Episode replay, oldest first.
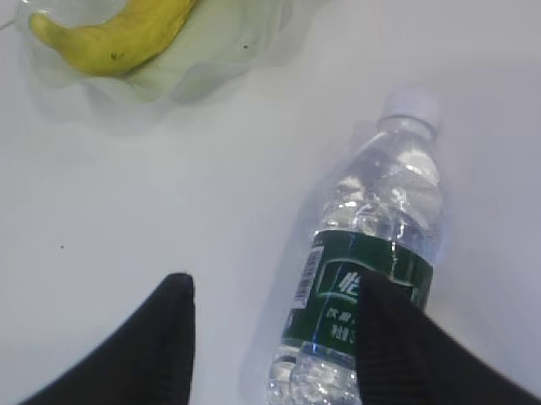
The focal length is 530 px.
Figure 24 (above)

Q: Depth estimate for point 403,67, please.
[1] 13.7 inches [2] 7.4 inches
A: [1]
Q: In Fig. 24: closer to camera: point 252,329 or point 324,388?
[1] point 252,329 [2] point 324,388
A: [2]
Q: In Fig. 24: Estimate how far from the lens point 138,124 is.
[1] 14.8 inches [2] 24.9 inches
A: [1]
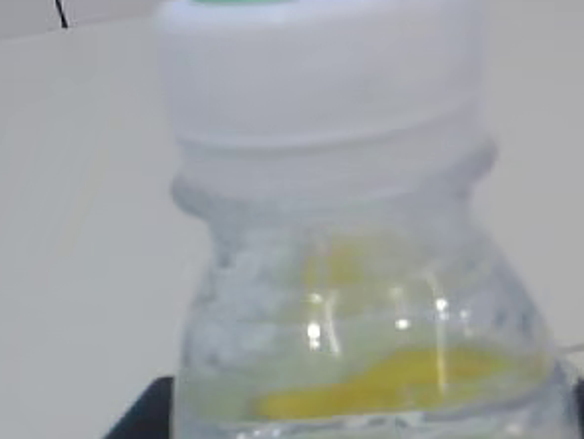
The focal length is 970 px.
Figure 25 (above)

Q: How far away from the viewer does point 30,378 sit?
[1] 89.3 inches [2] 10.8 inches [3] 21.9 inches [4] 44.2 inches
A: [3]
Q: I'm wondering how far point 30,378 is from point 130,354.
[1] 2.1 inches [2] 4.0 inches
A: [1]
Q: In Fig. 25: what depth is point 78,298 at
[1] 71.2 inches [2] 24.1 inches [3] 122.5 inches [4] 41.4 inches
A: [2]
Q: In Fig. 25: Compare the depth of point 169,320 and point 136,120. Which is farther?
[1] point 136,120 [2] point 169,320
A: [1]
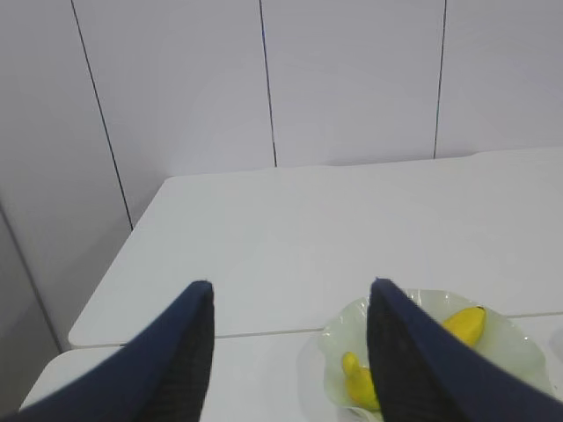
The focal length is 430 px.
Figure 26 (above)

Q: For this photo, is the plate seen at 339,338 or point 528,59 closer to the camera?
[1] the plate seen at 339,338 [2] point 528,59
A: [1]
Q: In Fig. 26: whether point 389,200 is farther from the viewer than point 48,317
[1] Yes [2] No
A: [2]
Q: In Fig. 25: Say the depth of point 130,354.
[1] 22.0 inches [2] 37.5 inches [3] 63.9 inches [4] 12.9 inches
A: [1]
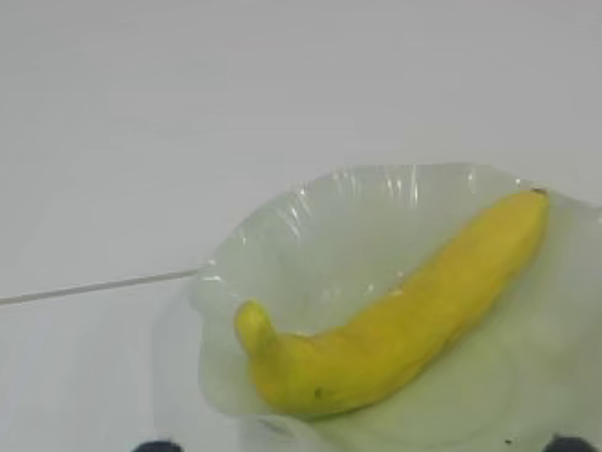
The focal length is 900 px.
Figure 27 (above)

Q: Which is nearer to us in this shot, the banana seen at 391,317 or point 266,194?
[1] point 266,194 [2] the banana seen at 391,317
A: [2]
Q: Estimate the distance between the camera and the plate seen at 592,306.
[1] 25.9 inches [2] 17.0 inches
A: [2]
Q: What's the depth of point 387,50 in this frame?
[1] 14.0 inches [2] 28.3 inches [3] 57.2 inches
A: [2]
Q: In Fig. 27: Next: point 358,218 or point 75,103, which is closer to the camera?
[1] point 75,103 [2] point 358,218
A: [2]
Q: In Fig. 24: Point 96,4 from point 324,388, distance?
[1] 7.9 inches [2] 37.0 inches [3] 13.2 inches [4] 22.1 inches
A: [3]
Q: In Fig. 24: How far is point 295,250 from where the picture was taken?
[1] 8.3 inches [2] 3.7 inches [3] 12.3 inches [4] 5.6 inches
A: [3]
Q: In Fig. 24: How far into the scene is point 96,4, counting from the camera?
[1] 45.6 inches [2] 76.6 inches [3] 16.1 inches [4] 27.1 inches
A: [3]
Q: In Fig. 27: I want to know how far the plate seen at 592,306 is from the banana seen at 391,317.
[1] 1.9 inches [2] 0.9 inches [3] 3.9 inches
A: [3]
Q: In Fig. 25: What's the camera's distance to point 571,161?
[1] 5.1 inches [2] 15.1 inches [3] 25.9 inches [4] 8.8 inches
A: [3]
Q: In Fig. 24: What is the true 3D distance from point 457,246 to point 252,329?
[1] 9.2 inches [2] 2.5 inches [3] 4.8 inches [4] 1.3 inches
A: [3]
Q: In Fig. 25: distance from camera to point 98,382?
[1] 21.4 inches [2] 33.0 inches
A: [1]
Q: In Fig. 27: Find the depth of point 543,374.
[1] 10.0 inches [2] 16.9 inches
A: [2]
